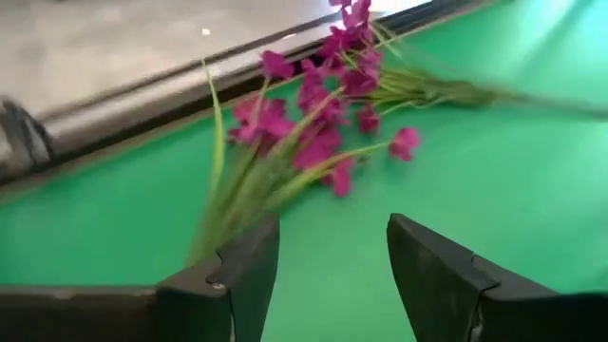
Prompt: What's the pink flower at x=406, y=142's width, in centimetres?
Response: About 2.1 cm across.

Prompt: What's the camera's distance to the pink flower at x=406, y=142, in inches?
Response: Depth: 11.1 in.

